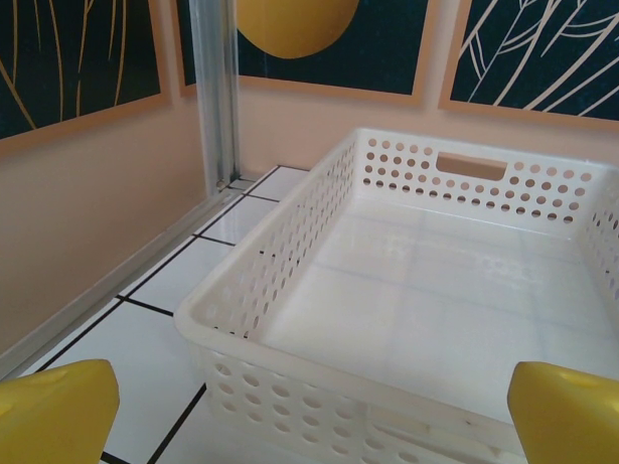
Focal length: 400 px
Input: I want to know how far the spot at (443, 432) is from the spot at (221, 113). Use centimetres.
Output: 45.8
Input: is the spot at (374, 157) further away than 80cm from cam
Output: no
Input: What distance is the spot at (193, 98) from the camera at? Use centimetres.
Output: 48.0
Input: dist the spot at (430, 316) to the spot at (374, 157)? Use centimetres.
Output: 20.4
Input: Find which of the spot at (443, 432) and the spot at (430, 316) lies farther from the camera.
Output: spot at (430, 316)
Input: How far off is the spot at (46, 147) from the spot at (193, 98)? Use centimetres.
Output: 20.8
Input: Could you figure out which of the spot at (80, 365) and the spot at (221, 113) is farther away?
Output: spot at (221, 113)
